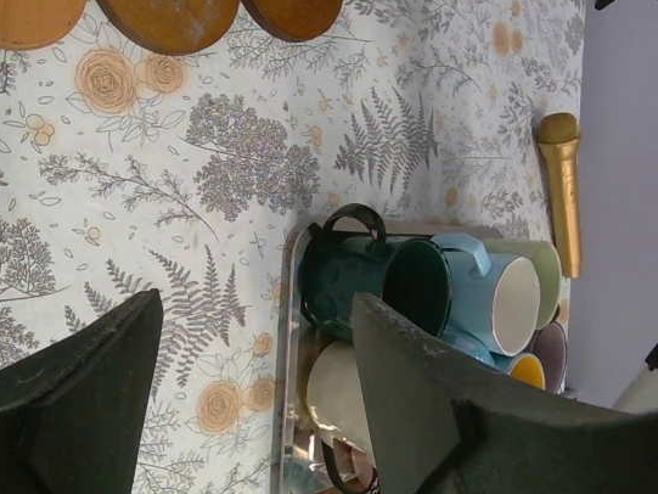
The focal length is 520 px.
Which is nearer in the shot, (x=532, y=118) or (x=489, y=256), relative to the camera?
(x=489, y=256)

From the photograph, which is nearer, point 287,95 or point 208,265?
point 208,265

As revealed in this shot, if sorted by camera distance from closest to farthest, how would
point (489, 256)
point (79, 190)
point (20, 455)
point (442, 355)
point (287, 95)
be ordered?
point (20, 455), point (442, 355), point (79, 190), point (287, 95), point (489, 256)

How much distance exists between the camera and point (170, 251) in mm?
341

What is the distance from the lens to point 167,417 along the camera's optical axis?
1.142 ft

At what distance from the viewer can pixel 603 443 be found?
0.158ft

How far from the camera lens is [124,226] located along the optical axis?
0.316 meters

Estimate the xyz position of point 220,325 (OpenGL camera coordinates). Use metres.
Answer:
(-0.080, -0.057, -0.376)

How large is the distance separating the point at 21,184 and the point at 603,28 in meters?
0.837

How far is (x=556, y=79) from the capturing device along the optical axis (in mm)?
757

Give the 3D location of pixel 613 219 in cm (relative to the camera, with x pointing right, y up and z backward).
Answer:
(41.1, 4.0, -81.7)

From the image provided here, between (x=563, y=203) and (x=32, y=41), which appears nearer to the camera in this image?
(x=32, y=41)

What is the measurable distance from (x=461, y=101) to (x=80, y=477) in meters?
0.572

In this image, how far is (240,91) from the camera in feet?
1.225

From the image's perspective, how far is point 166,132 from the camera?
0.332 meters

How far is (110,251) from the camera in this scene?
0.310 meters

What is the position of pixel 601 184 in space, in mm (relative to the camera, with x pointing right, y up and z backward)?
(399, 93, -825)

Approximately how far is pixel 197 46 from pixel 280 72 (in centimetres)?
8.3

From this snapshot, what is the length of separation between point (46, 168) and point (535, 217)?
0.629 m

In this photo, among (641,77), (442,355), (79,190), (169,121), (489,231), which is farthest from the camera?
(641,77)

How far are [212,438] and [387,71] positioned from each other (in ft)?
1.159

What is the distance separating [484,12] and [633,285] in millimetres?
457

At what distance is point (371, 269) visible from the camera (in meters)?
0.381
